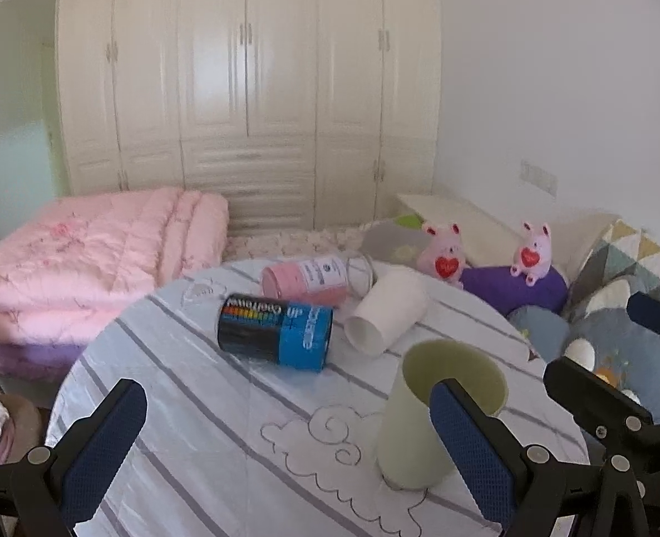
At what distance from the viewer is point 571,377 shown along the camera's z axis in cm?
10.2

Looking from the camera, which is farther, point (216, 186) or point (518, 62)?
point (216, 186)

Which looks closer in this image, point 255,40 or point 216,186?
point 255,40

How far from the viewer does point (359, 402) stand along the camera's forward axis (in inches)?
11.85

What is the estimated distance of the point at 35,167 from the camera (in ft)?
6.374

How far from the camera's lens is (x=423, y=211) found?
1597 millimetres

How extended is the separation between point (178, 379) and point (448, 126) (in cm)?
203.8

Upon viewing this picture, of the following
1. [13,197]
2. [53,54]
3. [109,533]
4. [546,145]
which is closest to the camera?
[109,533]

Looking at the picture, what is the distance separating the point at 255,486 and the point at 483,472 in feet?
0.668

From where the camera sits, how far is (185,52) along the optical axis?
4.959 ft

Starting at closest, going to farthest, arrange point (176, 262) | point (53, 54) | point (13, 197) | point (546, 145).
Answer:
1. point (176, 262)
2. point (546, 145)
3. point (53, 54)
4. point (13, 197)

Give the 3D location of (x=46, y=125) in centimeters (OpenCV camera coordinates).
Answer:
(-236.6, -128.7, 199.6)

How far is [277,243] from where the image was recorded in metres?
1.595

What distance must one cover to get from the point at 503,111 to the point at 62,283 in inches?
72.89

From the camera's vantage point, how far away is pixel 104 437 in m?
0.070

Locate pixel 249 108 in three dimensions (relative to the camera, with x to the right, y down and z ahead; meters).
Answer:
(-0.429, -0.906, 1.751)

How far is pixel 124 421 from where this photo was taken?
0.271 ft

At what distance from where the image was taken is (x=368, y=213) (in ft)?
7.152

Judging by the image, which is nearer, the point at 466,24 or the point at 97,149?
the point at 466,24

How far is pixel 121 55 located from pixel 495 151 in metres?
2.079

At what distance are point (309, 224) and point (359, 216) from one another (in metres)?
0.326

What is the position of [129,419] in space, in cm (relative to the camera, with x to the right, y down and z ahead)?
(-6.1, 4.7, 8.6)

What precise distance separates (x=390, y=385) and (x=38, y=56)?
3407 millimetres
